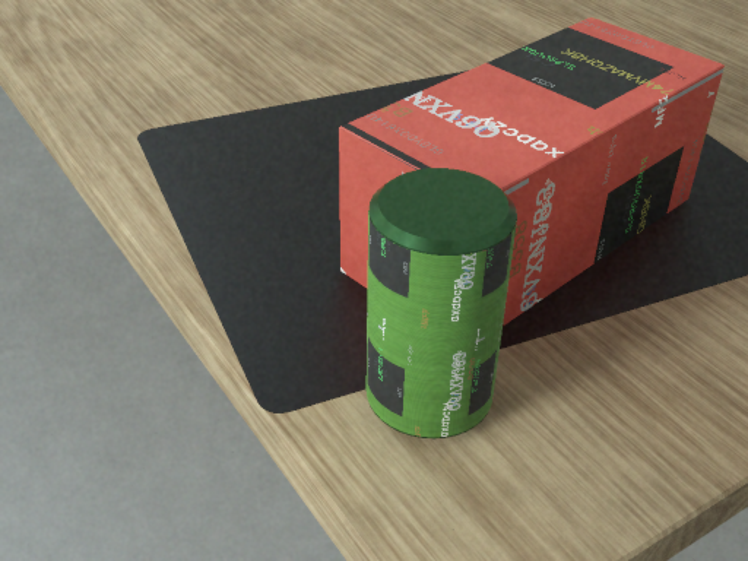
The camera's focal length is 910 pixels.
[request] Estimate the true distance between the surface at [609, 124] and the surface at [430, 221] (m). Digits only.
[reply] 0.167
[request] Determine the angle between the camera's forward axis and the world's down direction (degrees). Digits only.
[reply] 52
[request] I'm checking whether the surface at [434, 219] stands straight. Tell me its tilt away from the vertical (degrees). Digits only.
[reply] 90
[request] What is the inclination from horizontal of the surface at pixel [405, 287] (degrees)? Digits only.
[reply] 90
